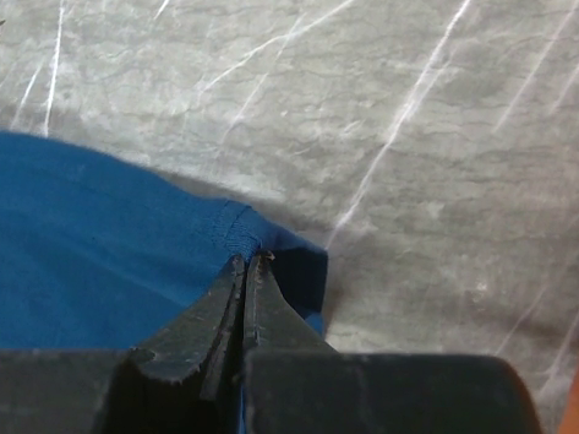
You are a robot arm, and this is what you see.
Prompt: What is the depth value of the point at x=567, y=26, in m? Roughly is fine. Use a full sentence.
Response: From the viewpoint of this photo, the point at x=567, y=26 is 0.23 metres away.

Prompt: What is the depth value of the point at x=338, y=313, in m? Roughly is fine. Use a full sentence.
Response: From the viewpoint of this photo, the point at x=338, y=313 is 0.24 metres away.

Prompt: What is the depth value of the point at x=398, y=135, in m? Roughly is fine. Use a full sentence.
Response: From the viewpoint of this photo, the point at x=398, y=135 is 0.24 metres away.

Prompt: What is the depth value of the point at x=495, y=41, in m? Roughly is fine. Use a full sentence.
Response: From the viewpoint of this photo, the point at x=495, y=41 is 0.24 metres away.

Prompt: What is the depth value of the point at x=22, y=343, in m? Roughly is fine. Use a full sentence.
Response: From the viewpoint of this photo, the point at x=22, y=343 is 0.26 metres away.

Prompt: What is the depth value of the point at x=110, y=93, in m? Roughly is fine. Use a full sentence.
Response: From the viewpoint of this photo, the point at x=110, y=93 is 0.27 metres away.

